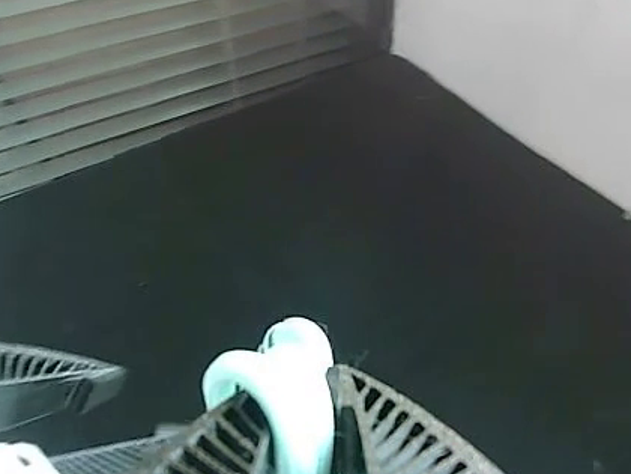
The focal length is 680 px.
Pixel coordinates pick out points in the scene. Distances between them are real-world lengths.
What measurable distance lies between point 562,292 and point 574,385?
92 mm

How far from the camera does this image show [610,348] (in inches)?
19.25

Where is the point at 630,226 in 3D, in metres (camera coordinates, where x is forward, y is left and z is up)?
(0.590, -0.276, 0.009)

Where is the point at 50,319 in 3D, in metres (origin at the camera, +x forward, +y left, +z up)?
(0.505, 0.193, -0.060)

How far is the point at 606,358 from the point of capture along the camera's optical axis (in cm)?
48.1

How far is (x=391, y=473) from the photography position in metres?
0.099

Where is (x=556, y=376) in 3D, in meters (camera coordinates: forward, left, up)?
(0.468, -0.169, -0.098)

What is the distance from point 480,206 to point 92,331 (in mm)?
337

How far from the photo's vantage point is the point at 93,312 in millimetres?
511

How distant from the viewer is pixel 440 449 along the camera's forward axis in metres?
0.103

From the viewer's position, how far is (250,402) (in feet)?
0.392

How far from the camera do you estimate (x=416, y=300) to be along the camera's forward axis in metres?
0.522

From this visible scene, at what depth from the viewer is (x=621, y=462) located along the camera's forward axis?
0.421 meters

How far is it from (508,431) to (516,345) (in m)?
0.076

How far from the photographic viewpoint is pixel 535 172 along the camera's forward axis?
25.27 inches
